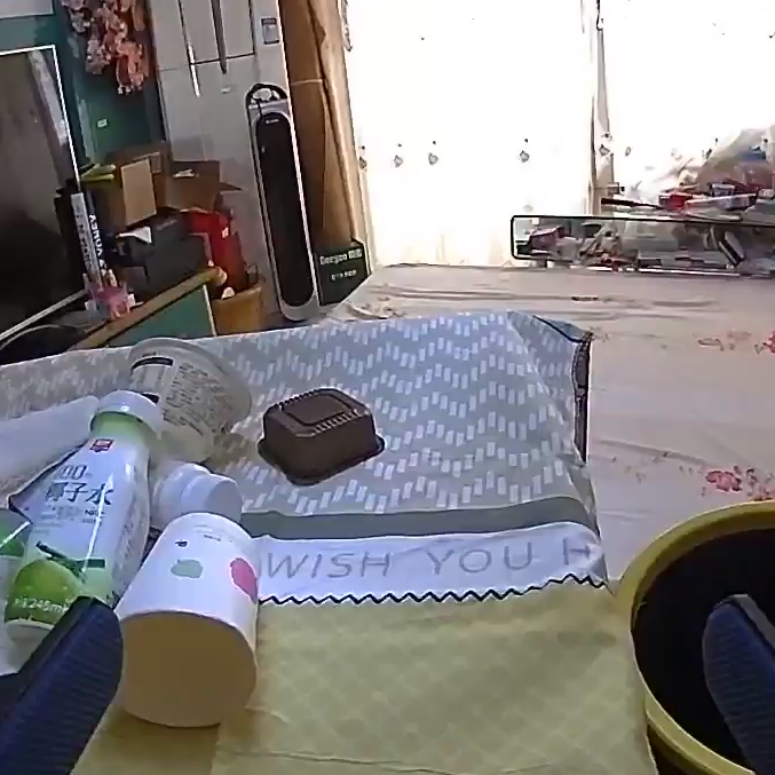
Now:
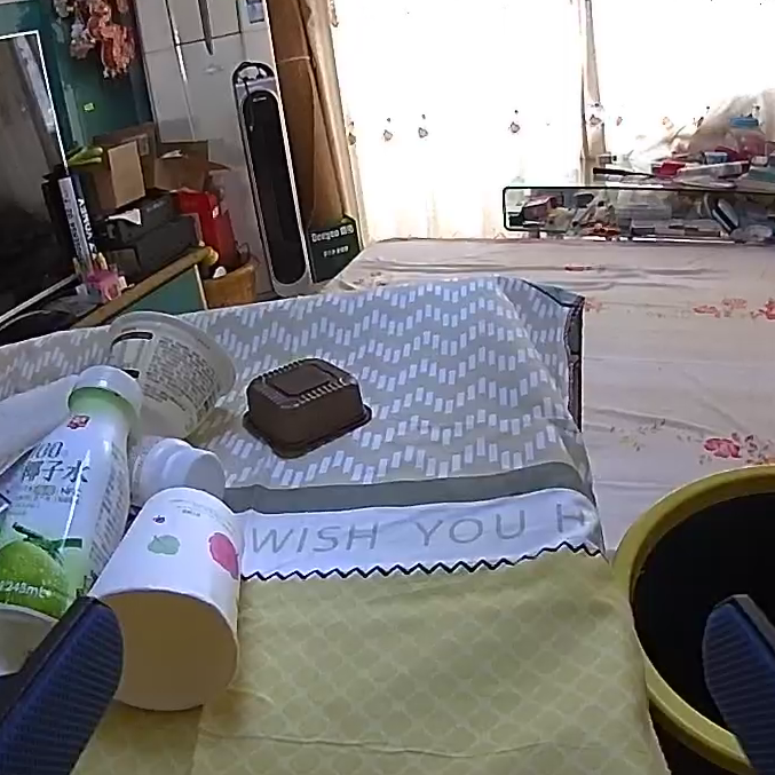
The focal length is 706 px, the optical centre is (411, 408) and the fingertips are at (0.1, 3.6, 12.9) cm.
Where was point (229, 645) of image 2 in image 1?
[248, 666]
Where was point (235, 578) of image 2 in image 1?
[253, 602]
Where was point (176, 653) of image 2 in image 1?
[195, 671]
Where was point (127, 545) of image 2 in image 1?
[150, 567]
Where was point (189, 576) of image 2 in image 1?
[211, 599]
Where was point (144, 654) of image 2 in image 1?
[163, 671]
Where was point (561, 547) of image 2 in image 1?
[567, 579]
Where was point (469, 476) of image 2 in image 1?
[479, 508]
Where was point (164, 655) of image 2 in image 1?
[183, 673]
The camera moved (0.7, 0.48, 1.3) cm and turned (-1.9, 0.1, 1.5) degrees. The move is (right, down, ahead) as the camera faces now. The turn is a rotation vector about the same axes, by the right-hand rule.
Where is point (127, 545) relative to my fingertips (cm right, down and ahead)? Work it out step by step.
In image 1: (150, 567)
Lens distortion: too large to triangulate
Depth by eye ≈ 26.6 cm
Right of the camera ≈ -11.5 cm
Down from the camera ≈ 5.6 cm
From the fingertips = (right, down, depth) − fingertips = (-11.5, 5.6, 26.6) − (0.1, 3.6, 12.9) = (-11.6, 2.0, 13.7) cm
Is that point where the fingertips would close? no
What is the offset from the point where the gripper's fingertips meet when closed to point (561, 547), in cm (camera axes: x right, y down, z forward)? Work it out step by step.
In image 1: (567, 579)
Lens distortion: small
With the camera's turn undone = (567, 579) rotated by (1.9, -0.1, -1.5) degrees = (569, 550)
Parallax in x = 569 − 561 = 8 px, too small to triangulate
Depth by eye ≈ 31.5 cm
Right of the camera ≈ 6.9 cm
Down from the camera ≈ 6.4 cm
From the fingertips = (right, down, depth) − fingertips = (6.9, 6.4, 31.5) − (0.1, 3.6, 12.9) = (6.8, 2.8, 18.6) cm
Is that point where the fingertips would close? no
